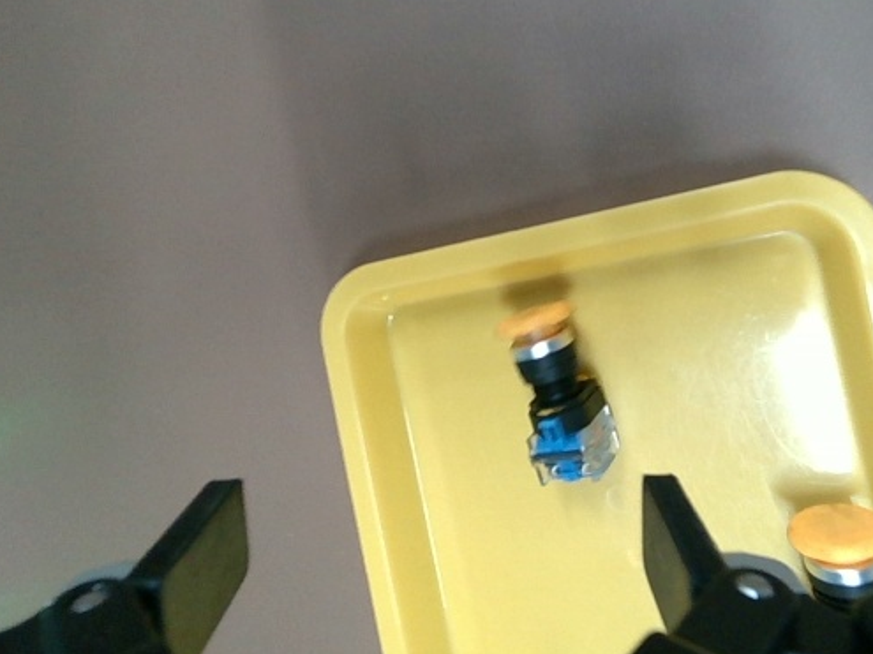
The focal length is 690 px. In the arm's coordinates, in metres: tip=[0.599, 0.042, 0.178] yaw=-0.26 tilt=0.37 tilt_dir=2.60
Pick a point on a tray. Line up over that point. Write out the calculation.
Tray: pixel (732, 327)
Spot straight below the gripper: (592, 357)
Gap right in the picture ≈ 0.065 m
Gap up in the picture ≈ 0.017 m
Picture right, in the arm's axes = (cos(yaw), sin(yaw)) = (cos(-0.26), sin(-0.26)) = (0.966, -0.257)
Picture up, in the arm's axes = (-sin(yaw), cos(yaw)) = (0.257, 0.966)
Move = gap right × picture right + gap up × picture up = 0.065 × (0.966, -0.257) + 0.017 × (0.257, 0.966) = (0.067, 0.000) m
Goal = tip + move = (0.599, 0.042) + (0.067, 0.000) = (0.666, 0.042) m
Length of the move = √(0.067² + 0.000²) = 0.067 m
Lined up already (within 0.02 m)? 0.067 ≥ 0.02, so no
